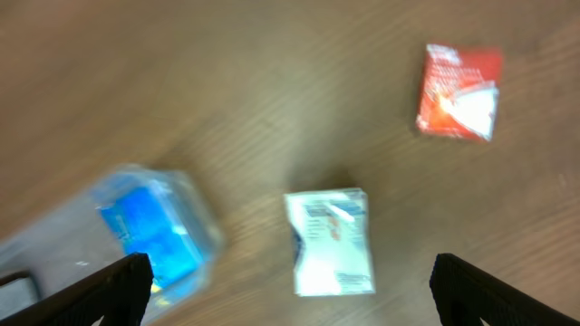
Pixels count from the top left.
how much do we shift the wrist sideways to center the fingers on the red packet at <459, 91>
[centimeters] Right by 17.0 centimeters
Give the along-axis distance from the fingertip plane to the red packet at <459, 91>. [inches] About 8.8 inches
